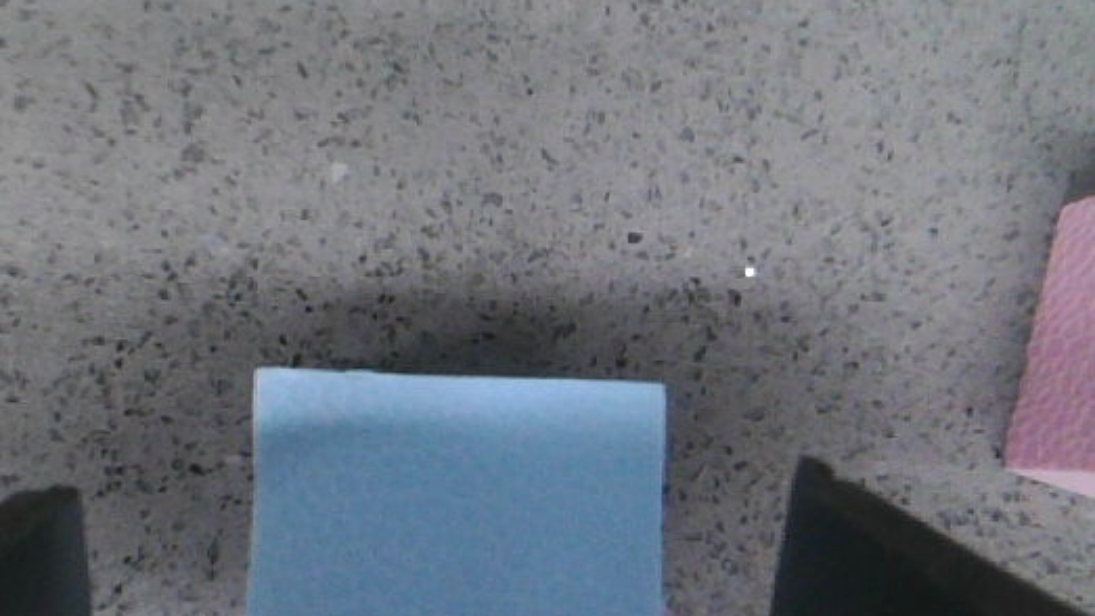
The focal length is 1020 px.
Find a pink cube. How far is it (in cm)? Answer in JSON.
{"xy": [1054, 428], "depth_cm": 20.6}
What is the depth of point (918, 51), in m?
0.229
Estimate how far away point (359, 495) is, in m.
0.145
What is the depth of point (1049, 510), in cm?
21.7
